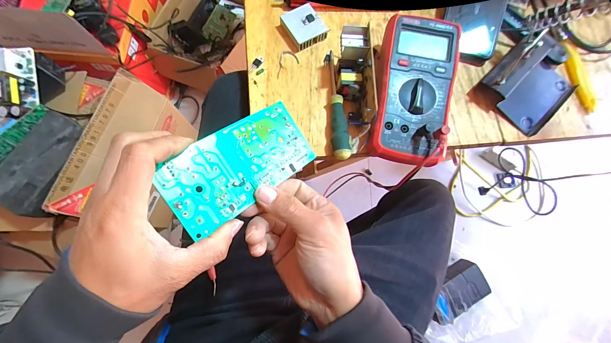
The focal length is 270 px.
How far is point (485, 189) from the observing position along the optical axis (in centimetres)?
80.0

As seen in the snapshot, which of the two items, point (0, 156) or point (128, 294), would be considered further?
point (0, 156)

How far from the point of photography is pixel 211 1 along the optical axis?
0.944 m

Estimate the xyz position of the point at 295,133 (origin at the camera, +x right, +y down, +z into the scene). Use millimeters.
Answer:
(-10, -41, 287)

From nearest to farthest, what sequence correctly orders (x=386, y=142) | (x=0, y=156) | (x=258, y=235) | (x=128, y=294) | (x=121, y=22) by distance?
(x=128, y=294) → (x=258, y=235) → (x=386, y=142) → (x=0, y=156) → (x=121, y=22)

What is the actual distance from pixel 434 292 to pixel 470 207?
539mm

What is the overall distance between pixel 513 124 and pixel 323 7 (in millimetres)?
308

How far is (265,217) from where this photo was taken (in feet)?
0.860

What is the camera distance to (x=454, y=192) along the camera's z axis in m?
0.899

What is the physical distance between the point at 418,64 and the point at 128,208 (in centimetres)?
32.9

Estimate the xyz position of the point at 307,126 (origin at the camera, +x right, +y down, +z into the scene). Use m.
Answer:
(0.003, -0.058, 0.352)

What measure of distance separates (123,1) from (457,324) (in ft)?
4.186

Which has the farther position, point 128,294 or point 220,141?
point 220,141

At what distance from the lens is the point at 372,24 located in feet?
1.284

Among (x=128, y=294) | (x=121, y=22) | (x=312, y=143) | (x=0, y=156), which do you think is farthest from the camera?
(x=121, y=22)

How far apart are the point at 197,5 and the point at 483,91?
933 mm

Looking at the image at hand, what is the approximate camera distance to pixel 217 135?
24.0 cm

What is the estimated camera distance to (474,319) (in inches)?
29.77

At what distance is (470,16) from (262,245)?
407mm

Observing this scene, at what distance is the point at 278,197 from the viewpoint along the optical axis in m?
0.244

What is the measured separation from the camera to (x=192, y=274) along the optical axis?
0.199 metres

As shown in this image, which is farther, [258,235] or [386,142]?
[386,142]

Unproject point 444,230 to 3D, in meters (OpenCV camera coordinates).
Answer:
(0.253, 0.108, 0.495)
